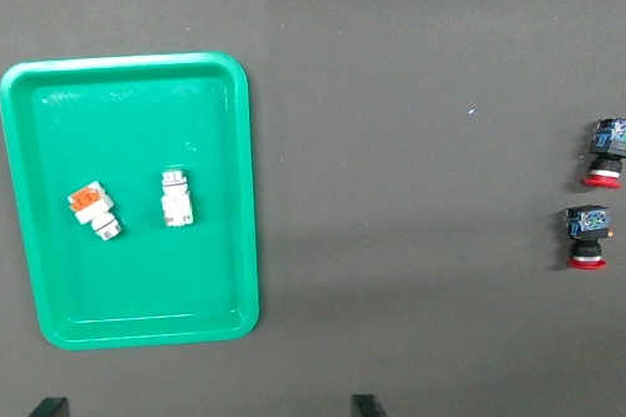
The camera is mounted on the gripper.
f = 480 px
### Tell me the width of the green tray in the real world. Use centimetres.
26.1 centimeters

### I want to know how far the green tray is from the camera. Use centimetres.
54.0 centimeters

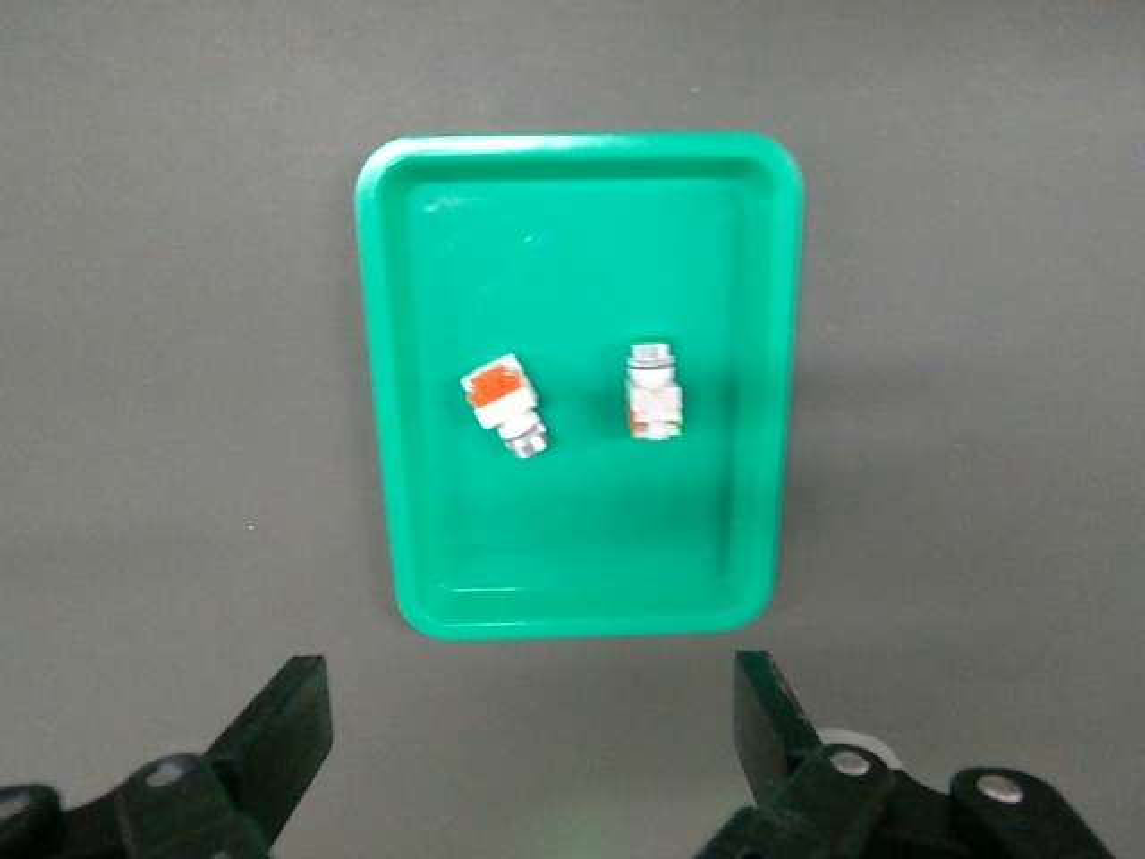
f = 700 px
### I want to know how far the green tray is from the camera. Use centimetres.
44.2 centimeters

